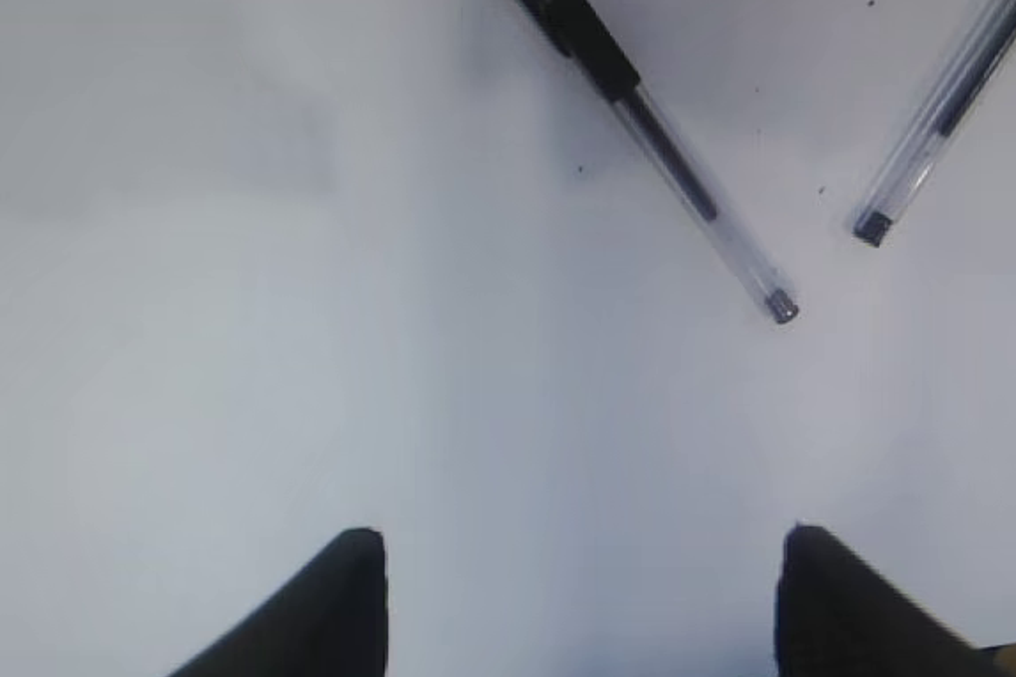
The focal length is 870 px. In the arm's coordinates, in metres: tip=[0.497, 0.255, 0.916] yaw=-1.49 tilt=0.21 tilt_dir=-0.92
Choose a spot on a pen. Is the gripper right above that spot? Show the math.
Pen: at (596, 57)
Spot straight below the gripper: (493, 349)
Error right in the image ≈ 0.028 m
Error up in the image ≈ 0.080 m
Image right, in the arm's axes = (cos(yaw), sin(yaw)) = (cos(-1.49), sin(-1.49)) = (0.081, -0.997)
Image up, in the arm's axes = (-sin(yaw), cos(yaw)) = (0.997, 0.081)
Move = error right * image right + error up * image up = 0.028 * (0.081, -0.997) + 0.080 * (0.997, 0.081) = (0.082, -0.021) m
Target = tip + move = (0.497, 0.255) + (0.082, -0.021) = (0.579, 0.234) m
Length of the move = sqrt(0.082^2 + (-0.021)^2) = 0.085 m
Lined up (within 0.02 m)? 0.085 >= 0.02, so no
